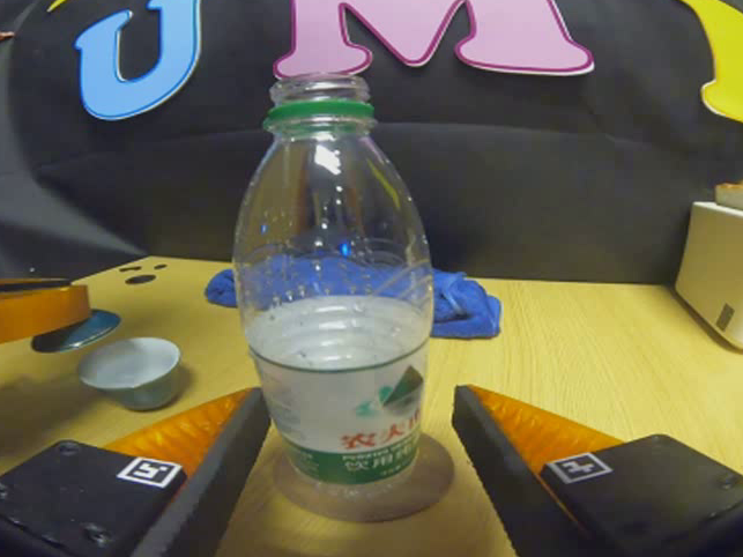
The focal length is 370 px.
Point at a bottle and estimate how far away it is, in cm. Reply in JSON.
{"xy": [333, 268], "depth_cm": 11.8}
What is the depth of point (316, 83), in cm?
10.9
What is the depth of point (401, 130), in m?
0.439
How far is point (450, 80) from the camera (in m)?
0.392
